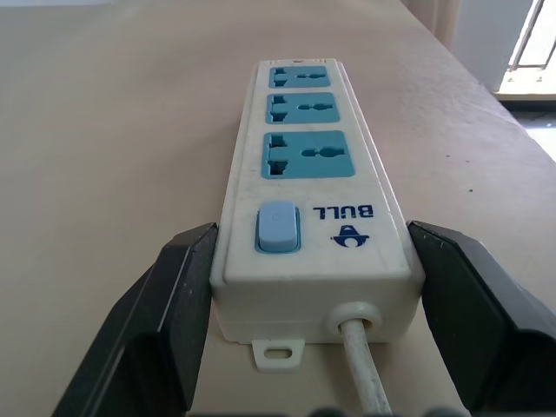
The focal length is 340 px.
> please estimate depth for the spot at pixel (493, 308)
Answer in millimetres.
Looks like 63 mm.
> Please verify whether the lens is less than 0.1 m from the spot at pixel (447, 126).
no
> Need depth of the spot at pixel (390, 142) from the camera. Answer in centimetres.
Estimated at 19.2 cm.
